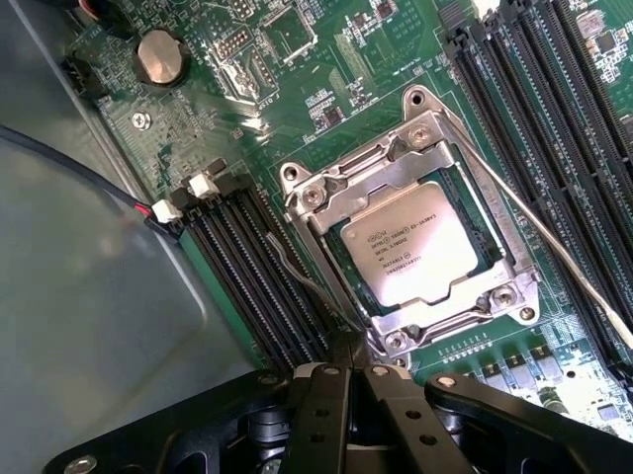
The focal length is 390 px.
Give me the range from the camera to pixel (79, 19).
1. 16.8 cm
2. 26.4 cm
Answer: 1.
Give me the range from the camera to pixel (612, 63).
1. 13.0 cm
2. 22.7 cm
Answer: 1.
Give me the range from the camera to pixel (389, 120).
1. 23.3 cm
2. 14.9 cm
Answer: 2.
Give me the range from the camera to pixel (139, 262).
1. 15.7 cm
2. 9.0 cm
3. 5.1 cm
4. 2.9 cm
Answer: 1.
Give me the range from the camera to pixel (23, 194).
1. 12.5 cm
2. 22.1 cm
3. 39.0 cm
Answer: 1.
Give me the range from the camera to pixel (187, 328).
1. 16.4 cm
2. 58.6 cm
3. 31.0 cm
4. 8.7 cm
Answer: 1.
